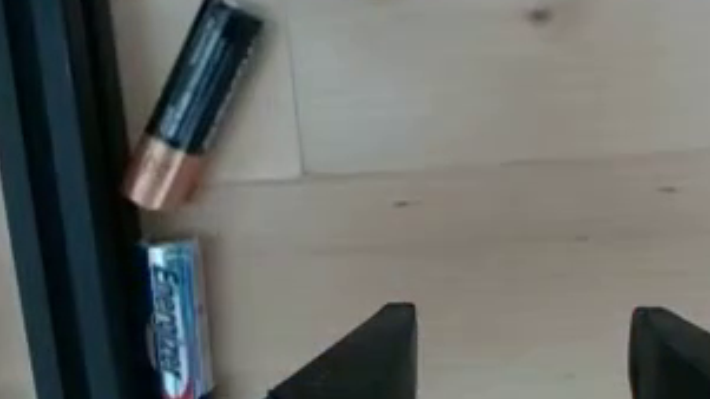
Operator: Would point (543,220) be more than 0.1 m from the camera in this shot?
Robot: Yes
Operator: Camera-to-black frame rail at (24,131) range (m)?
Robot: ~0.168 m
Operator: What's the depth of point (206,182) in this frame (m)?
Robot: ~0.184 m
